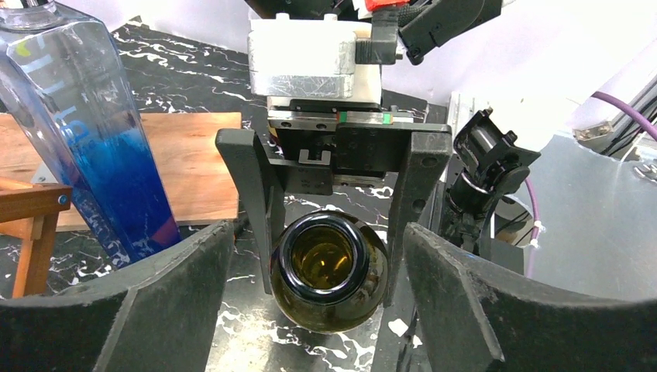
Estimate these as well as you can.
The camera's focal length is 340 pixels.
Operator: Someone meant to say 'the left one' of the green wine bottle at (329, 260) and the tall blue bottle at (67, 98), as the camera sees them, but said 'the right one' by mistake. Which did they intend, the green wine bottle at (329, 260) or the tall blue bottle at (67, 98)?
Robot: The tall blue bottle
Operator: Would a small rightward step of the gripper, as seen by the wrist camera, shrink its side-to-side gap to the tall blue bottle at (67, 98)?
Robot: No
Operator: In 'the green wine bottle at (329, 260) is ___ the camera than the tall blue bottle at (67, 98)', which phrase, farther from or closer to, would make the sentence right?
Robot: Closer to
